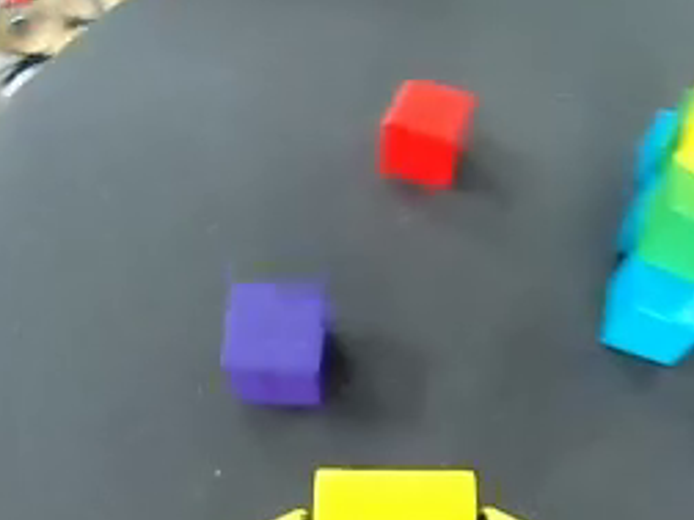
Against the red cube seen at x=425, y=127, is the blue cube seen at x=656, y=312 positioned right or left in this shot? Answer: right
Pretend the robot grabs the purple cube seen at x=276, y=320 and brings it to the green cube seen at x=692, y=224. Does the gripper carry it left or right in the frame? Answer: right
The red cube seen at x=425, y=127 wider than 0.05 meters? Write 1 for yes and 0 for no. Answer: 0
Is the width of the purple cube seen at x=276, y=320 greater than 0.02 meters? Write 1 for yes and 0 for no. Answer: 1
To drag the green cube seen at x=692, y=224 across to the purple cube seen at x=276, y=320, does it go up or down in the image? Answer: down
